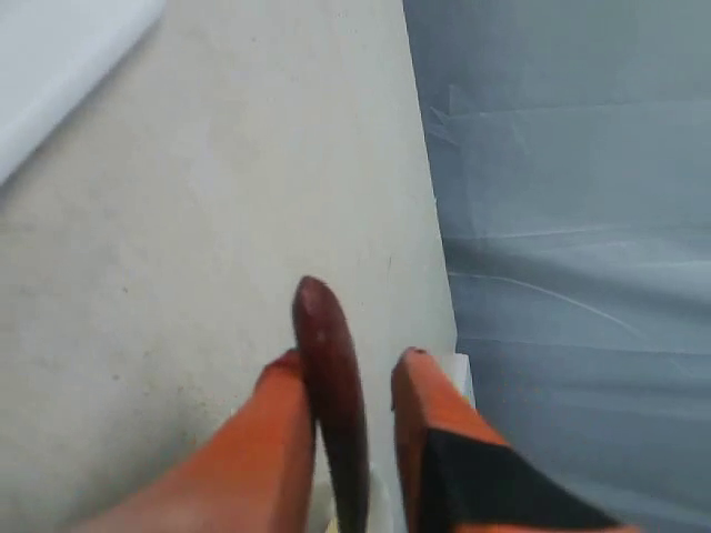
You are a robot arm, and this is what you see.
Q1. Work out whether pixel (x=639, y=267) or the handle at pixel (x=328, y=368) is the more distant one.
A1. Pixel (x=639, y=267).

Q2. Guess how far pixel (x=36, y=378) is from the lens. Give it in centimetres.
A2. 12.0 cm.

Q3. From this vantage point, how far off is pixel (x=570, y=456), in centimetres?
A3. 127.5 cm.

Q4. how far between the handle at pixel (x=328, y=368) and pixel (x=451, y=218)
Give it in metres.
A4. 0.703 m.

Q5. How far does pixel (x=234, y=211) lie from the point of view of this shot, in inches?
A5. 7.9 in.

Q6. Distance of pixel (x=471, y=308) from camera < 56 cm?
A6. No.

